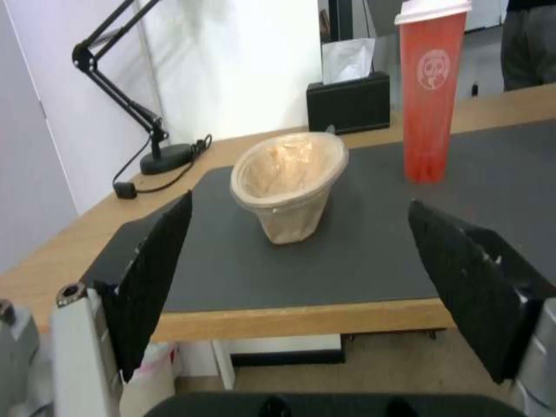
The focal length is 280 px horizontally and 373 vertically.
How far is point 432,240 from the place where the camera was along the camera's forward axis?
4.15 inches

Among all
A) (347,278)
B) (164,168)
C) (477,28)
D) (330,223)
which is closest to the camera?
(347,278)

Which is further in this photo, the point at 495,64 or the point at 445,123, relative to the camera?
the point at 495,64

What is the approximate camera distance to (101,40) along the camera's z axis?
686mm

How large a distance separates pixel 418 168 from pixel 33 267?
58.7cm

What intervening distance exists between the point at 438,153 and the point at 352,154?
191 millimetres

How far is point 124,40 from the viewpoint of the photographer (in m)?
0.817

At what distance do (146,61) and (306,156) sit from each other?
643 mm

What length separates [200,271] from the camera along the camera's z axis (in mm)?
340

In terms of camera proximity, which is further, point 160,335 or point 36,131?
point 36,131

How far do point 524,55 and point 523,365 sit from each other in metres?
1.305

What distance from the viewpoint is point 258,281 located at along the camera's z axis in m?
0.307

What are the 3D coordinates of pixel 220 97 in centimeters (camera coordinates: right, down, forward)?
(-17.4, -25.8, 86.3)

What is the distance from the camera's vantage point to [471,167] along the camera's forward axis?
42.0 centimetres

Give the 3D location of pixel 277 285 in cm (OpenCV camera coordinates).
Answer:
(0.0, 5.9, 29.6)

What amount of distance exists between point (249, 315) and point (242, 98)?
2.198 ft

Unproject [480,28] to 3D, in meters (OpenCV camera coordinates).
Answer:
(1.652, -1.104, 2.269)

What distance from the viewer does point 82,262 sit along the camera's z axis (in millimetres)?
416

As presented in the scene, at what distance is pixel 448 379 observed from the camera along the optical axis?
101.1 centimetres

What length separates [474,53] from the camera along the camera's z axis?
2334mm

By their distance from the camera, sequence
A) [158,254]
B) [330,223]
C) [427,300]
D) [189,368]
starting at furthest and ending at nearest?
[189,368] → [330,223] → [427,300] → [158,254]

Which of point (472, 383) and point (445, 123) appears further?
point (472, 383)

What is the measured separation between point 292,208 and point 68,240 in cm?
42.5
